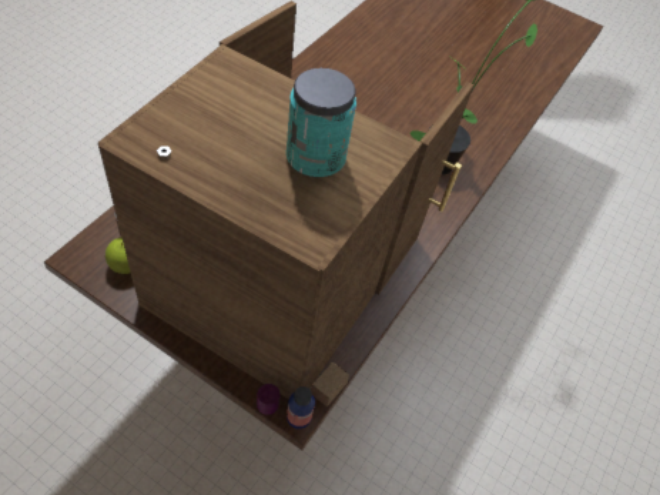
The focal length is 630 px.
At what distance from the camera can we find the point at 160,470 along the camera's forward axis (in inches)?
65.29

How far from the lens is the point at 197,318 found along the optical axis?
1146 millimetres

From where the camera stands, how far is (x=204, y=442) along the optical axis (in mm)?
1713

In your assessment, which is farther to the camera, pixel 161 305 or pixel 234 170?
pixel 161 305

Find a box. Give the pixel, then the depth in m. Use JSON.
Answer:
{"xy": [330, 384], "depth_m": 1.159}

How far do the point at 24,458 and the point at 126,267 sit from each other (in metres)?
0.744

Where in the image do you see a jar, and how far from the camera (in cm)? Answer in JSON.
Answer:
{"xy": [320, 121], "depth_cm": 82.6}

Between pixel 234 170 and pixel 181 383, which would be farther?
pixel 181 383

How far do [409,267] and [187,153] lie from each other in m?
0.630

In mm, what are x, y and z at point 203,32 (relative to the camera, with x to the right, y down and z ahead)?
(-550, -933, 2764)

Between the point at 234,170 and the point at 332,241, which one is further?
the point at 234,170

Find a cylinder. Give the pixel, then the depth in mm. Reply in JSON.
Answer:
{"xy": [268, 398], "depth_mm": 1123}

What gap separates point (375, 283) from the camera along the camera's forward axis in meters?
1.274

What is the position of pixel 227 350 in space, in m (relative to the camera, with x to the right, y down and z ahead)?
(-0.190, 0.190, 1.172)

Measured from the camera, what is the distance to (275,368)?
1111 millimetres

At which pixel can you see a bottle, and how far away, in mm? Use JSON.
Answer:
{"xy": [300, 408], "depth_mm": 1083}

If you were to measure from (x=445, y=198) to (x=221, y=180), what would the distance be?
52.4 centimetres

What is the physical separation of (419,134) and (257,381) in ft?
2.131

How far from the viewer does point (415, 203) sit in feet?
3.800

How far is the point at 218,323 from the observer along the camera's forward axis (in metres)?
1.108

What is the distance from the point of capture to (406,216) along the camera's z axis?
1144mm
